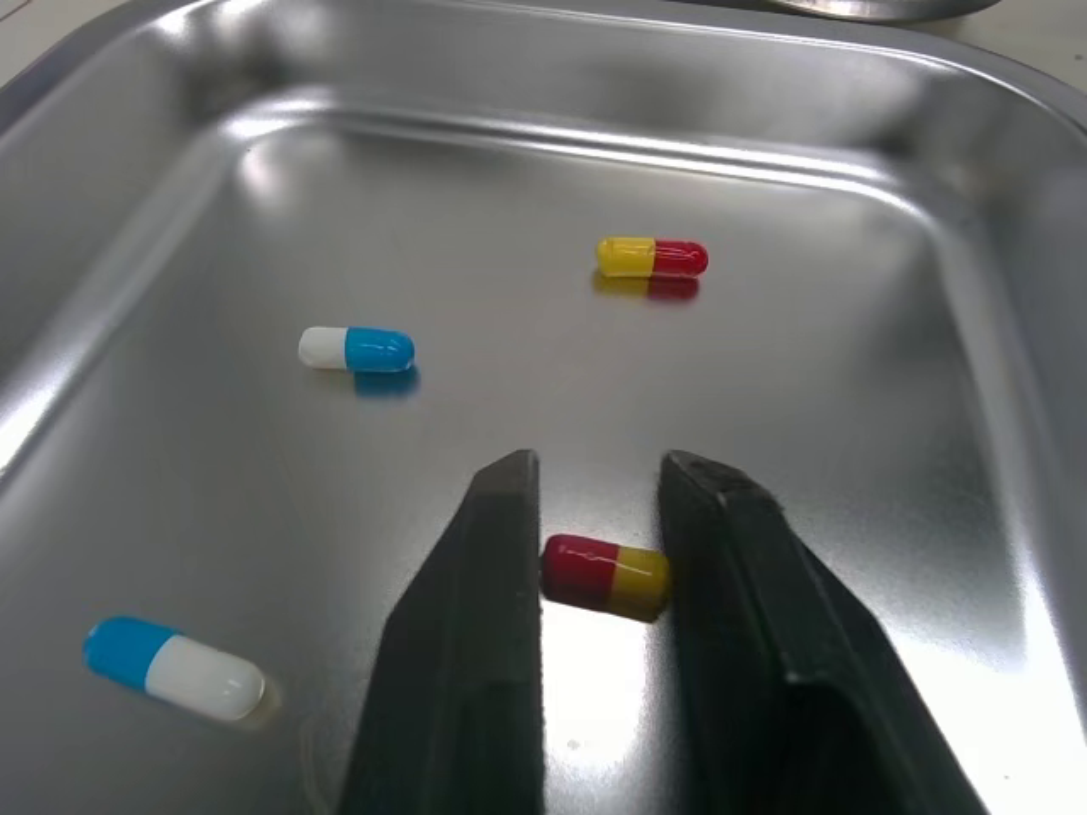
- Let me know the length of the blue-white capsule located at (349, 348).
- Roughly 2.1 centimeters
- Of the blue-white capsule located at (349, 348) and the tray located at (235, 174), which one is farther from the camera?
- The tray
